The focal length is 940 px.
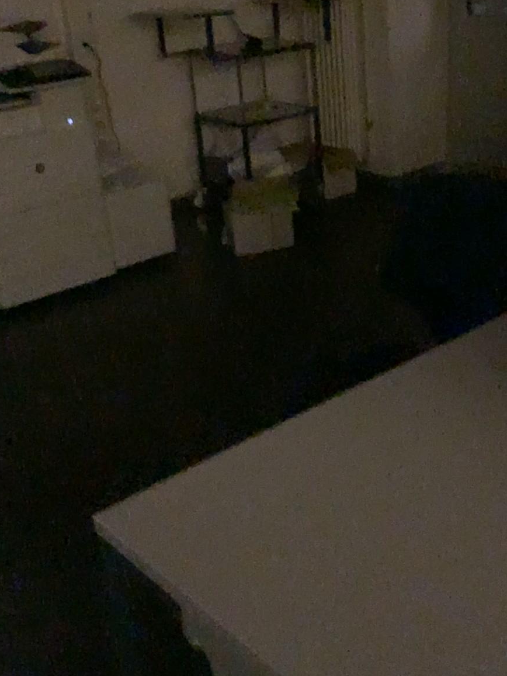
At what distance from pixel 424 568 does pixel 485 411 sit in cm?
41

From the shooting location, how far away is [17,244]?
4.10 metres

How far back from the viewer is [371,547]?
1227 mm

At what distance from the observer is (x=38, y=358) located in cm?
365

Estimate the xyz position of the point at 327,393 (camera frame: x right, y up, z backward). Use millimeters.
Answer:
(195, -144, -2465)

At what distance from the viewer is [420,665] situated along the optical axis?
1035mm

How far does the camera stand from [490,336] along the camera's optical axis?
177 cm

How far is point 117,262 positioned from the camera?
448cm

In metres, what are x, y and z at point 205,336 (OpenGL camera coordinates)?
(-0.19, 0.01, -3.66)

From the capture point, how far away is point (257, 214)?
4.62 metres

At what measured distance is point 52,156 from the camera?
13.3 ft

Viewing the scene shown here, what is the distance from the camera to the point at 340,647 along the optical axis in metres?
1.07

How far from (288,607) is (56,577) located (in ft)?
4.63

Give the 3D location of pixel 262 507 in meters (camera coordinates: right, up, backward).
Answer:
(0.01, -0.24, -1.33)
